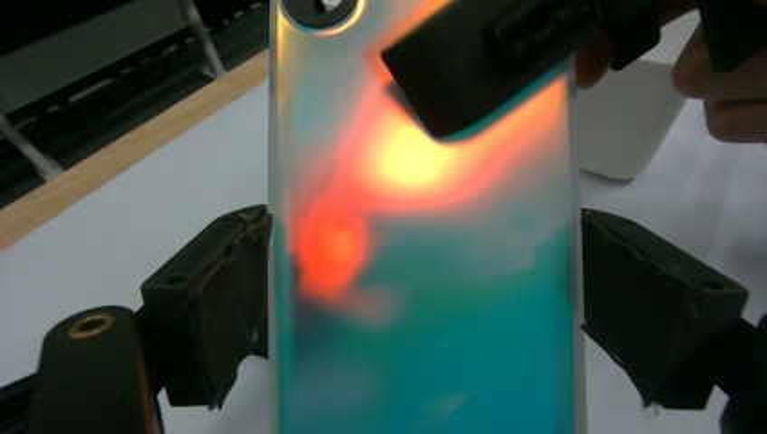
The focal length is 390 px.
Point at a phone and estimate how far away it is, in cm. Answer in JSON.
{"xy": [426, 272], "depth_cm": 8.9}
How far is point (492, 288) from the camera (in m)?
0.088
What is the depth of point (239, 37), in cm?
203.5
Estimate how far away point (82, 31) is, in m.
1.322
